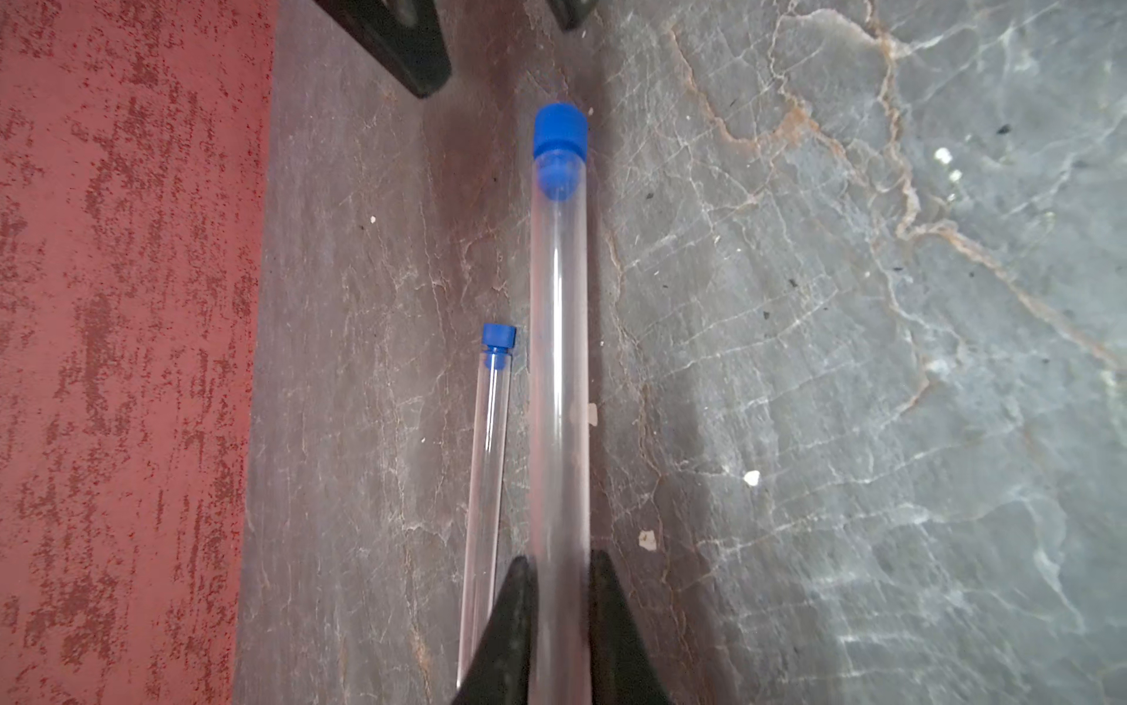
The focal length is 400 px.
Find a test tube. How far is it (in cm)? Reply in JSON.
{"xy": [557, 316], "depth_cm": 9.9}
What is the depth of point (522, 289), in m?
0.196
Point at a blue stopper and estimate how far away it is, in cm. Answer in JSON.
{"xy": [561, 123], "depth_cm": 10.7}
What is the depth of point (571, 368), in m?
0.097
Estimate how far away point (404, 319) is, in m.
0.264
